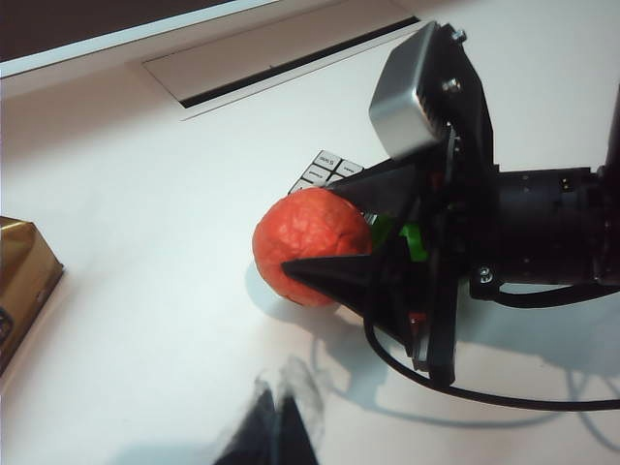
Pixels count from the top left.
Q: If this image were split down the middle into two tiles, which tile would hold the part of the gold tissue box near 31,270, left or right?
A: left
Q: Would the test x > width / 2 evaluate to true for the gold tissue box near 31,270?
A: no
